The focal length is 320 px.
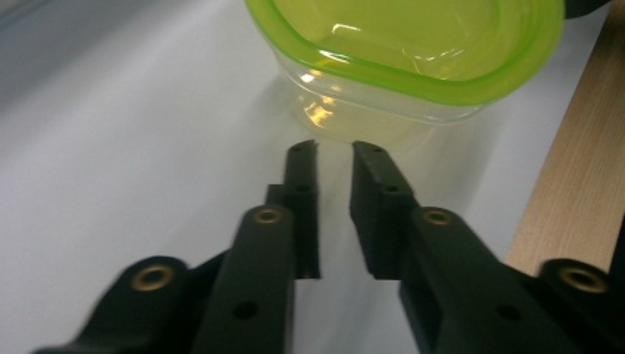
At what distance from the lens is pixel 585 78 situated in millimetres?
200

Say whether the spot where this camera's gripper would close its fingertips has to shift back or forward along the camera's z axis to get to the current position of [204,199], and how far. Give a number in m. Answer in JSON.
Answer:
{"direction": "forward", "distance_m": 0.021}

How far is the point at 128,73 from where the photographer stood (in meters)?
0.153

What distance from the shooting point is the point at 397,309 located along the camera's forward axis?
123mm

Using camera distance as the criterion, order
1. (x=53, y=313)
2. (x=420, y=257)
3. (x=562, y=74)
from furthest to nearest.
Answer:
(x=562, y=74), (x=53, y=313), (x=420, y=257)

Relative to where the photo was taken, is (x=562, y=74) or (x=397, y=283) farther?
(x=562, y=74)

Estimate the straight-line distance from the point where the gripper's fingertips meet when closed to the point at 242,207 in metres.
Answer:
0.046

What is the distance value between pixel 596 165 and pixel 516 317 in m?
0.180

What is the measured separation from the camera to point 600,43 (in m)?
0.212

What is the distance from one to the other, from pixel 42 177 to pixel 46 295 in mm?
48

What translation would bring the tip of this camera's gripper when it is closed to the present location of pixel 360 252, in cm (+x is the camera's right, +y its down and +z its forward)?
(1.0, 2.9, 1.9)

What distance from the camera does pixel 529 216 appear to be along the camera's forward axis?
0.530 feet

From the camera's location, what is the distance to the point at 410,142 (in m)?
0.154

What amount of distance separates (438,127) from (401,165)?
31 millimetres

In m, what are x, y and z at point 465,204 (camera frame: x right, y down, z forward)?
(0.069, 0.012, 0.144)

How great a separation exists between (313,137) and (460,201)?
0.239ft

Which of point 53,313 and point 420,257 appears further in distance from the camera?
point 53,313

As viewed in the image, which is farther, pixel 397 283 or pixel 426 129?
pixel 426 129

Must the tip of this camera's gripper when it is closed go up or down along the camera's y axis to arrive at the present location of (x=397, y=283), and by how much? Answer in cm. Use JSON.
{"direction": "down", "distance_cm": 4.0}

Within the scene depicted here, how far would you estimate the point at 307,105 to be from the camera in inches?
6.12

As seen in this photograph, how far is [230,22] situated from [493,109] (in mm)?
146

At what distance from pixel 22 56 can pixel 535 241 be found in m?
0.262

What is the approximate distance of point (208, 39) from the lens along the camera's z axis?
0.542 feet

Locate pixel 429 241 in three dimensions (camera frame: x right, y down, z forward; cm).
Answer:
(2.5, 1.4, 6.8)

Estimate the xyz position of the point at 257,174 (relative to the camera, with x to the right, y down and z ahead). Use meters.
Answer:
(-0.024, -0.001, 0.139)

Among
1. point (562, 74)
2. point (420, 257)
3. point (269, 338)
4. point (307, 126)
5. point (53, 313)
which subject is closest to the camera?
point (269, 338)

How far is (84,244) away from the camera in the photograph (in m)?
0.121
